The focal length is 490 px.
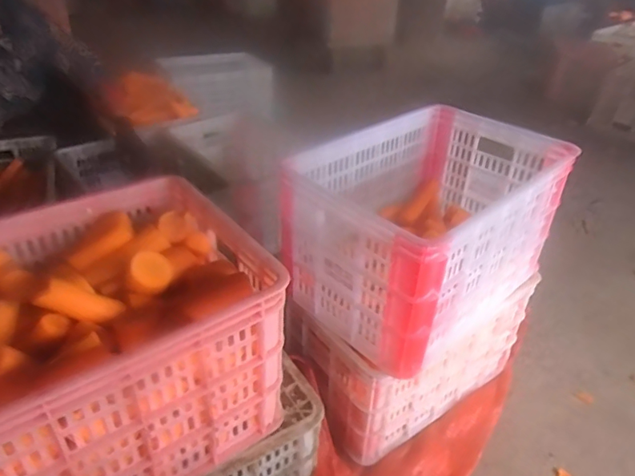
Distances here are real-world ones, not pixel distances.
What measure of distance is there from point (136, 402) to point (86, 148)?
3.752ft

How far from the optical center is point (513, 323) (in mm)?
1064

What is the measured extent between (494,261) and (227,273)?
47.7 centimetres

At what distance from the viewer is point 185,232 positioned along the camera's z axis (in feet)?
2.417

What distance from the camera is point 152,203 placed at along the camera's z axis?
2.495 ft

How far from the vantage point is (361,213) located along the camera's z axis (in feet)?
2.397

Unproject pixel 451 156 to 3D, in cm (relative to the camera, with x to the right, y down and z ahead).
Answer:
(30.2, -18.4, 109.6)

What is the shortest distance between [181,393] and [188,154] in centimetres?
117.6

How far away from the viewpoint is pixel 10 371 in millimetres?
492

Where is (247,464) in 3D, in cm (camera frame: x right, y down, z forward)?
(-10.0, 32.0, 68.7)

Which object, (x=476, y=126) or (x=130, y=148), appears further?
(x=130, y=148)

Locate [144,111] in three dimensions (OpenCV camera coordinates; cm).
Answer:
(-55.1, -40.2, 154.4)

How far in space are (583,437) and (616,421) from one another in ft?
0.335

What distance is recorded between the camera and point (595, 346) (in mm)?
1253

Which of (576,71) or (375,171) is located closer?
(375,171)

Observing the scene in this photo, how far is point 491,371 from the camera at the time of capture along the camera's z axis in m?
1.120

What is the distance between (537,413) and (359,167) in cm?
67.5

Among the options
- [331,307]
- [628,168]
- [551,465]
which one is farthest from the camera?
[628,168]

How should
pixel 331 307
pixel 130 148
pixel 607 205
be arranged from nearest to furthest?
pixel 331 307 < pixel 130 148 < pixel 607 205

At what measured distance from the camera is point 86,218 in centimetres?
71.9

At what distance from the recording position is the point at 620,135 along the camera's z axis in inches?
87.39

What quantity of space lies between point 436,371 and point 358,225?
0.378 meters

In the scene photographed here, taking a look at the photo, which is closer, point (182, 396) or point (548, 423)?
point (182, 396)
